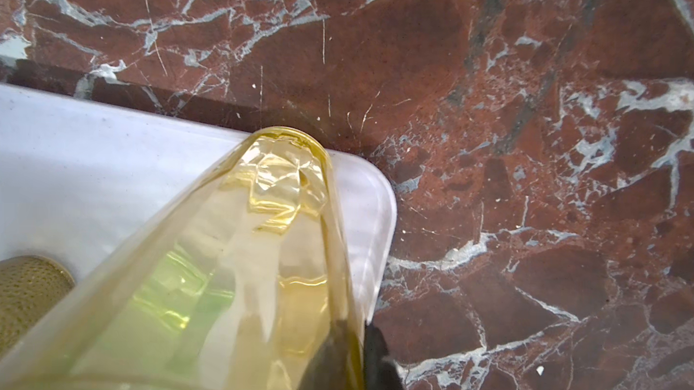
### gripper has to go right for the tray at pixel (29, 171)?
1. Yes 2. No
2. No

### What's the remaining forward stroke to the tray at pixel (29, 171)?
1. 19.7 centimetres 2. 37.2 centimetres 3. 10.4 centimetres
3. 10.4 centimetres

